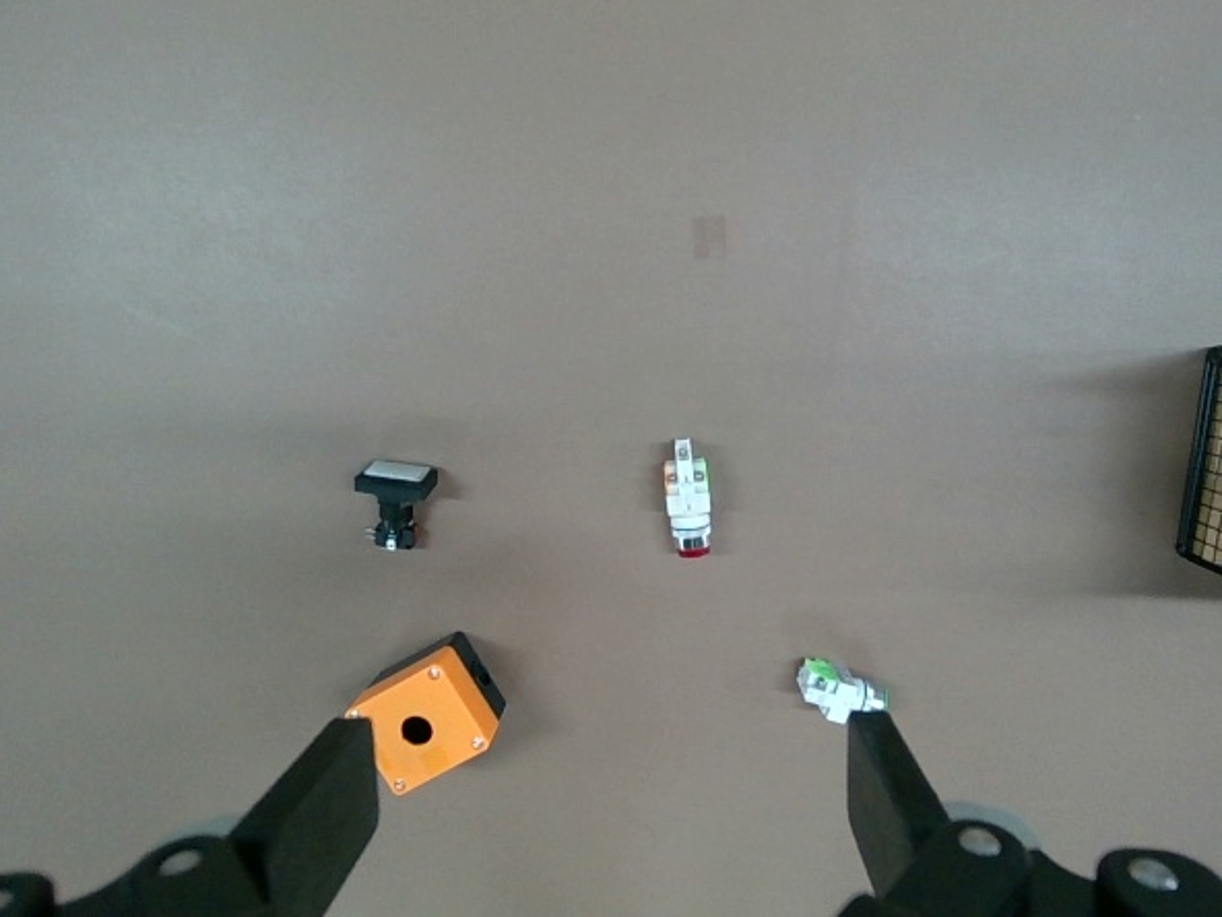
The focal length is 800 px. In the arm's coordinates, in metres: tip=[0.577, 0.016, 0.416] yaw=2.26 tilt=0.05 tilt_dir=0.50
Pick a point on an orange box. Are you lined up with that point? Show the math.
Orange box: pixel (434, 705)
Where the gripper would land: (659, 434)
Gap right in the image ~ -0.155 m
Gap up in the image ~ -0.174 m
Image right, in the arm's axes = (cos(yaw), sin(yaw)) = (cos(2.26), sin(2.26)) = (-0.636, 0.772)
Image up, in the arm's axes = (-sin(yaw), cos(yaw)) = (-0.772, -0.636)
Move = gap right * image right + gap up * image up = -0.155 * (-0.636, 0.772) + (-0.174) * (-0.772, -0.636) = (0.233, -0.009) m
Goal = tip + move = (0.577, 0.016) + (0.233, -0.009) = (0.810, 0.007) m
Length of the move = sqrt(0.233**2 + (-0.009)**2) = 0.233 m
Lined up (within 0.02 m)? 0.233 >= 0.02, so no
